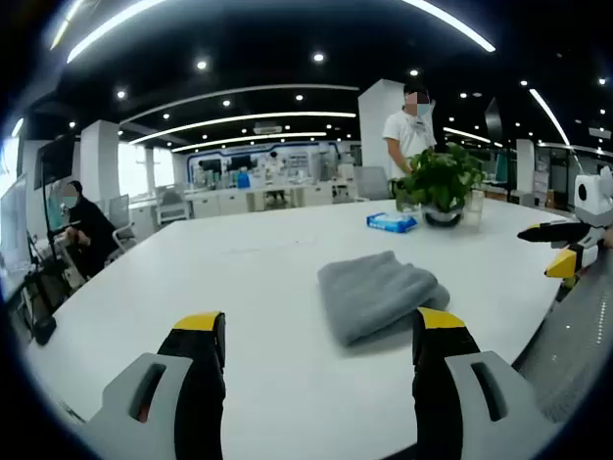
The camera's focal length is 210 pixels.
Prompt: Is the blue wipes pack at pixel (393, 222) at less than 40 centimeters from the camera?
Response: No

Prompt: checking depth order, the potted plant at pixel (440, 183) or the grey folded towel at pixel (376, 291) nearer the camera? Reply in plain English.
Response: The grey folded towel sits closer.

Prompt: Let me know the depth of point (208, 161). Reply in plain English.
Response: Approximately 523.5 centimeters.

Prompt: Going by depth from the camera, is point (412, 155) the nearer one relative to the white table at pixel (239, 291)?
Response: No

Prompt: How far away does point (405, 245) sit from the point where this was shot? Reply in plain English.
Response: Point (405, 245) sits about 54.7 centimeters away.

